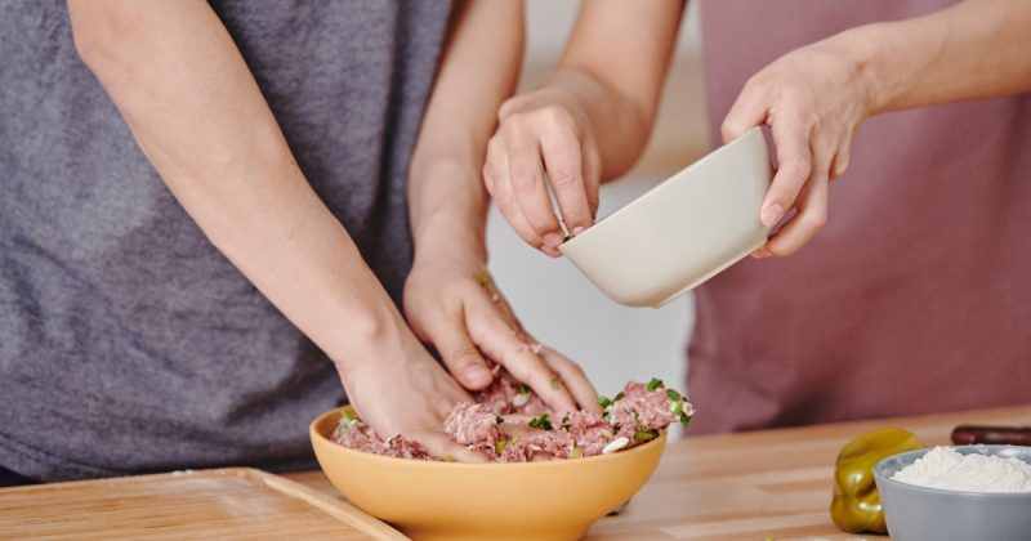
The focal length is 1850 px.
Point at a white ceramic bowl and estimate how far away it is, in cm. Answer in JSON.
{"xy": [681, 228], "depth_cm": 112.7}
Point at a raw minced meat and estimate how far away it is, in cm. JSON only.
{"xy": [536, 430], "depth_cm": 122.8}
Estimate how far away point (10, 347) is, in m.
1.352
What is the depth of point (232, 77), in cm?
124.1
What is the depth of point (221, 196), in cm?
124.2
